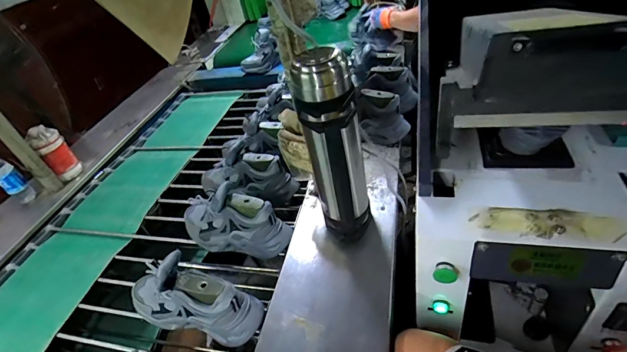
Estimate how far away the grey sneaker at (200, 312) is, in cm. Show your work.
Edges: (147, 264), (256, 331)
True size across the view ≈ 25.6 cm
Size in the image = √((256 - 147)² + (331 - 264)²) = 128 px
Focal length ≈ 340 px
Distance = focal length · true size / size in the image = 340 · 25.6 / 128 = 68.0 cm
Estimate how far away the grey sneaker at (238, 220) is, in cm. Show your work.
Edges: (189, 200), (284, 249)
True size across the view ≈ 25.8 cm
Size in the image = √((284 - 189)² + (249 - 200)²) = 107 px
Distance = focal length · true size / size in the image = 340 · 25.8 / 107 = 82.0 cm
